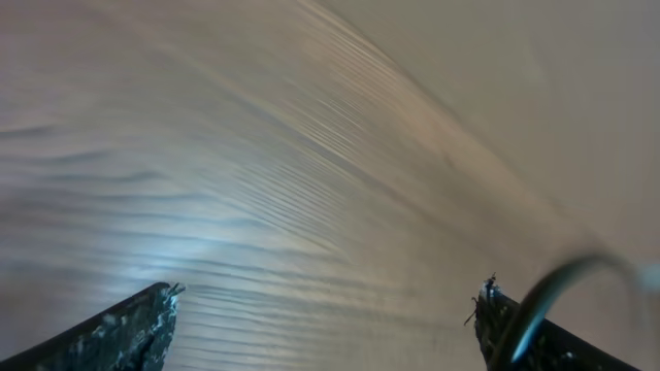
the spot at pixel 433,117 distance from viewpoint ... 0.43 m.
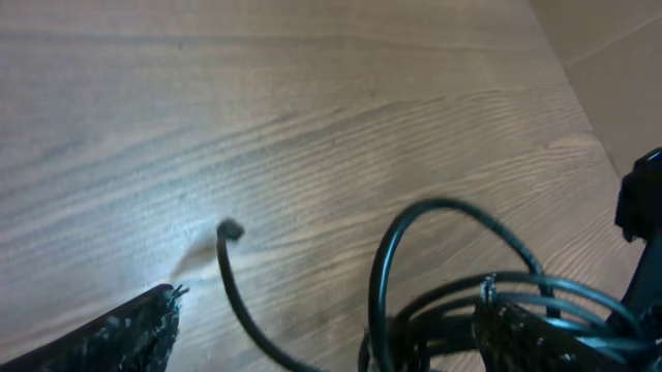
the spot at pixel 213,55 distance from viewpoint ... 0.33 m.
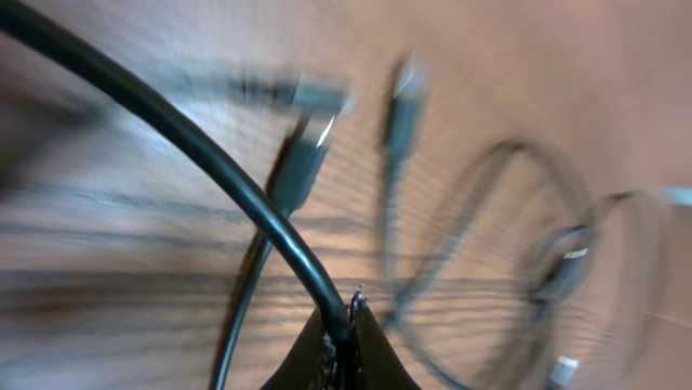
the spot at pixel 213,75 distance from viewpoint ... 0.10 m.
